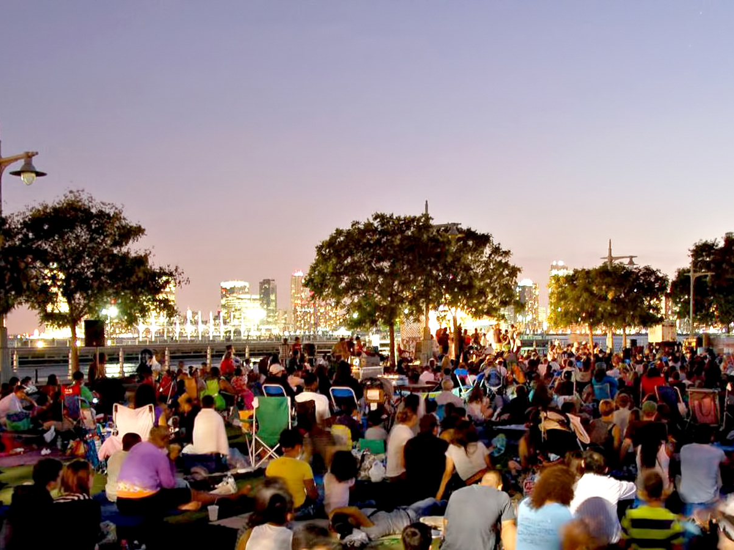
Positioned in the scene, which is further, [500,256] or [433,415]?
[500,256]

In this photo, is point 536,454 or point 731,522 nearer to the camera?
point 731,522

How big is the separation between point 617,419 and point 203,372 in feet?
33.0

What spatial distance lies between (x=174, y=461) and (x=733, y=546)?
23.2 feet

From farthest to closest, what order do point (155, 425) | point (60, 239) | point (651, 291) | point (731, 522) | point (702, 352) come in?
point (651, 291) → point (702, 352) → point (60, 239) → point (155, 425) → point (731, 522)

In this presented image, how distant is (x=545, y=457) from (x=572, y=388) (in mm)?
9094

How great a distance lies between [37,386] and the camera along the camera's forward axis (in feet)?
65.7

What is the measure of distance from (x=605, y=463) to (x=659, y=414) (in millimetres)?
4242

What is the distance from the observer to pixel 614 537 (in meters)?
5.46

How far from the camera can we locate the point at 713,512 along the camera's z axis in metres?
7.11

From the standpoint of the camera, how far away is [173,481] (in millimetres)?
8353

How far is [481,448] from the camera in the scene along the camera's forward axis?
8717mm

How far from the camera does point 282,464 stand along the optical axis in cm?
760

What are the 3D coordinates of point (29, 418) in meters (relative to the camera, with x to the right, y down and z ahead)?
(-5.51, 2.35, 14.63)

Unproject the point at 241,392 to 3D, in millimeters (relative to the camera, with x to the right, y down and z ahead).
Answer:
(-2378, 2228, 17003)

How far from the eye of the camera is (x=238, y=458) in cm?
1168

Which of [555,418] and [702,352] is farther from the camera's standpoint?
[702,352]

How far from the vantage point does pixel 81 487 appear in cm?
639

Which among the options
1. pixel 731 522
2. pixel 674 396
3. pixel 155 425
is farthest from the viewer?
pixel 674 396

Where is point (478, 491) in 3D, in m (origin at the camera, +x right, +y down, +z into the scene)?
(0.74, 1.44, 6.00)

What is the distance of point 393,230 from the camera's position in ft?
105

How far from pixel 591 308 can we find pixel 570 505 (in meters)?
46.4

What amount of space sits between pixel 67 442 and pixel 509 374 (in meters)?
9.98
